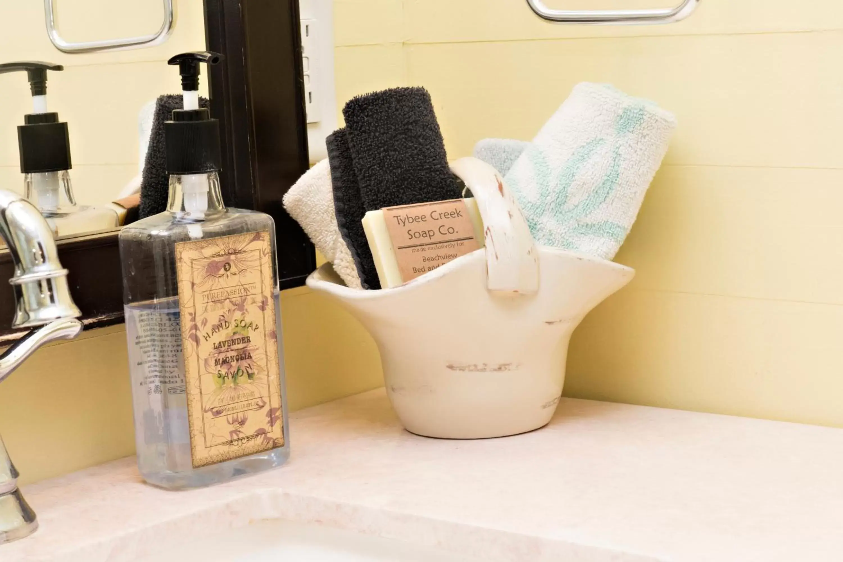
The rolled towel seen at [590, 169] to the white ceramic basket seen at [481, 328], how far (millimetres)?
I get 113 mm.
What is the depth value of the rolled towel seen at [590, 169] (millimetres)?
865 mm or so.
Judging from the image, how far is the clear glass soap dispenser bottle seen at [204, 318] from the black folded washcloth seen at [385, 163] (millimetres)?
Around 143 mm, point to point.
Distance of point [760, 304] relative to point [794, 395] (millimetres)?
That's roughly 58 mm.
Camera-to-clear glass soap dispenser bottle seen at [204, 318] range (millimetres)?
The clear glass soap dispenser bottle seen at [204, 318] sits about 801 mm away.
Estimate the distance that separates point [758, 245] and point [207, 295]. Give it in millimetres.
About 328 mm.
